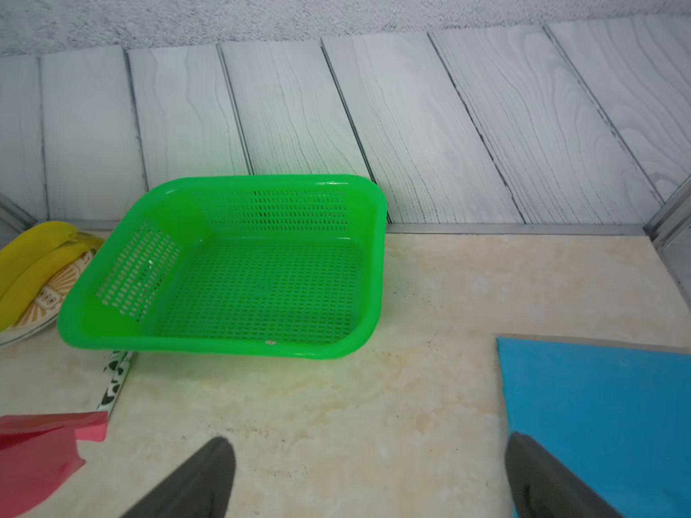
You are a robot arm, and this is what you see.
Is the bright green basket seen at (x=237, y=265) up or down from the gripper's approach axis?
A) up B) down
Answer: B
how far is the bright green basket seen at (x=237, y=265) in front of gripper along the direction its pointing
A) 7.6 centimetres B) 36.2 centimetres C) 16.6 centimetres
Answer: B
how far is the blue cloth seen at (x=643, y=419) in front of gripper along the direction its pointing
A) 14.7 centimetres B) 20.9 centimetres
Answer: A
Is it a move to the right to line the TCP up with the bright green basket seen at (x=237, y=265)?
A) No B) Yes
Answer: A
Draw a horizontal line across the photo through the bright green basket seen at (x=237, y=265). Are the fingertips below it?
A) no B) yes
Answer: B
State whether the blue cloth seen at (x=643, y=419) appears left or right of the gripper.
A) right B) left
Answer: A
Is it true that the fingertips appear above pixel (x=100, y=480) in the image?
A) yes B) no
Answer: A
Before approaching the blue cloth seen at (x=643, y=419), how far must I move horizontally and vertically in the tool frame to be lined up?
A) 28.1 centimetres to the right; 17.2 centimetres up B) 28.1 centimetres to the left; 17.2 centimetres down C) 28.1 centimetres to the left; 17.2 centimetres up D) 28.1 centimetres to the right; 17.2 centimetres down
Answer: D
